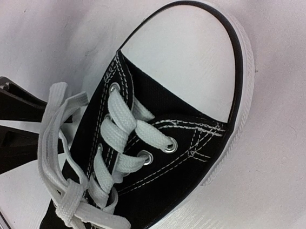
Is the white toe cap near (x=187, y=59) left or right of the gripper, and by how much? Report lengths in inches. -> 0.9 inches right
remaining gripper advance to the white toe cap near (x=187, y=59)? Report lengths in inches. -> 0.9 inches
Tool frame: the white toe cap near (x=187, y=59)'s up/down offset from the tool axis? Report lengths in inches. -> 3.2 inches up
